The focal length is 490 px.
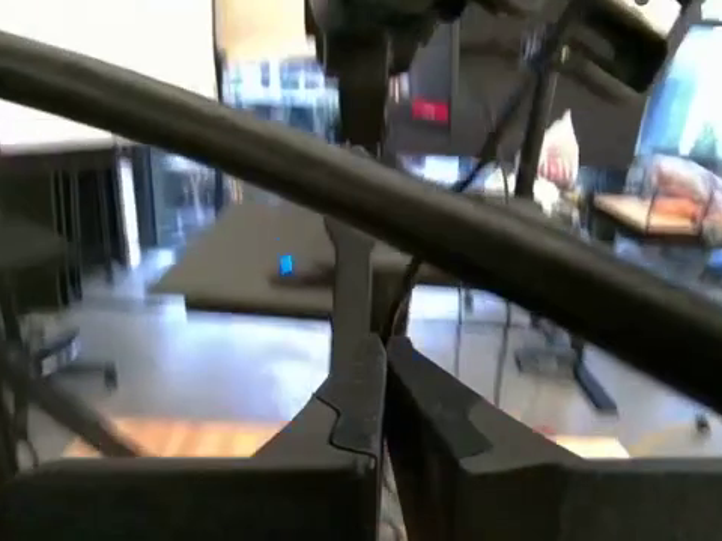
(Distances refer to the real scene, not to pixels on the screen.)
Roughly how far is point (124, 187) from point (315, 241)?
7.136 feet

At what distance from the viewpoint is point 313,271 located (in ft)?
2.769

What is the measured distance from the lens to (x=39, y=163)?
7.101 feet

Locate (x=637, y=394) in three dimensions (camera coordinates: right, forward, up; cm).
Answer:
(125.5, 225.9, -56.7)

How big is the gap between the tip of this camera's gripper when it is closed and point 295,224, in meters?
1.046

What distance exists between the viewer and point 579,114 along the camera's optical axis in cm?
304.0

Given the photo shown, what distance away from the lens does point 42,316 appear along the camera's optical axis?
2321 millimetres

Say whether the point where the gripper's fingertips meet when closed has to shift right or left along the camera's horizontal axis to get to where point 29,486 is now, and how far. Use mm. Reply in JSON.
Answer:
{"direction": "left", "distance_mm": 29}

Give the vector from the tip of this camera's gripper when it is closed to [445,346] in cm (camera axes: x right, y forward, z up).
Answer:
(43.4, 244.2, -37.7)

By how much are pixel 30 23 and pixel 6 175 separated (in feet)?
2.142

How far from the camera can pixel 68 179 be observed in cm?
233.7

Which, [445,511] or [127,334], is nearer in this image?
[445,511]

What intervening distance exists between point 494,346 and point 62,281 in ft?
7.432

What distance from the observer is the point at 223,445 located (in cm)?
64.6

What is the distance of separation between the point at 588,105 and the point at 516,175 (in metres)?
2.198

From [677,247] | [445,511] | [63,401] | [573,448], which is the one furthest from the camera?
[677,247]

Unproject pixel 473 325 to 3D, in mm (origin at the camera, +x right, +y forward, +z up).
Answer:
(625, 2756, -308)

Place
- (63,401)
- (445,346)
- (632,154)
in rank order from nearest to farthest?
(63,401) → (445,346) → (632,154)

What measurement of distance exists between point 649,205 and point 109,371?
7.677ft

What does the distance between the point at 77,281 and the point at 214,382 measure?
111.2 cm

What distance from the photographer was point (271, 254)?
945mm

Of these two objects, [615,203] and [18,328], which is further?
[615,203]

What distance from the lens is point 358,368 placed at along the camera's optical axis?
85 millimetres

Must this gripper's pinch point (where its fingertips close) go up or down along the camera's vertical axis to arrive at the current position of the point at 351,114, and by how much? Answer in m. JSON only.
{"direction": "up", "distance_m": 0.168}

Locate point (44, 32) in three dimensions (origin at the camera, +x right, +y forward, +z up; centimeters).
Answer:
(-137.4, 202.0, 103.4)

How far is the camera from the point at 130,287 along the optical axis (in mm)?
2789

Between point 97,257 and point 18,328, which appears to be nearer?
point 18,328
